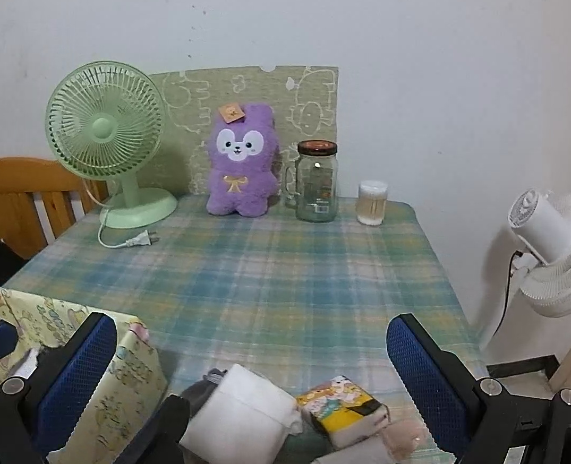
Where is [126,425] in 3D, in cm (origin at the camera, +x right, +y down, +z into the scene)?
(-12.0, 15.4, 20.1)

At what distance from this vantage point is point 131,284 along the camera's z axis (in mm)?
435

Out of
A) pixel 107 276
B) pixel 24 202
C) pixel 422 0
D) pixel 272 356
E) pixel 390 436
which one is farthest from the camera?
pixel 24 202

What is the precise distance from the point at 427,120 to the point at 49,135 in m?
0.728

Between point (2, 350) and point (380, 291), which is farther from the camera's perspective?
point (380, 291)

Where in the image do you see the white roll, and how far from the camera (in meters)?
(240, 420), 0.218 meters

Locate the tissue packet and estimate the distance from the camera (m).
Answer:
(341, 404), 0.232 m

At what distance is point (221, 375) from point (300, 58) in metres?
0.566

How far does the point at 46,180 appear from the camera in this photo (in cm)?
70.7

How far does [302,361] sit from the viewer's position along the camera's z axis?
0.328 meters

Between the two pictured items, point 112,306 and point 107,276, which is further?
point 107,276

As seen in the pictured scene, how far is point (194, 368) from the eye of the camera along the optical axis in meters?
0.313

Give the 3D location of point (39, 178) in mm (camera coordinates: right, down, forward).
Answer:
(-672, -145, 706)

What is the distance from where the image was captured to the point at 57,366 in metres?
0.067

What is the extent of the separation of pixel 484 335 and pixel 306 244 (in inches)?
22.39

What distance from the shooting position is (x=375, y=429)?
0.213 m

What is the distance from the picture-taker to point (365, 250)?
20.55 inches

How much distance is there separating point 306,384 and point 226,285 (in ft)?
0.625

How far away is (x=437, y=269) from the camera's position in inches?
18.53
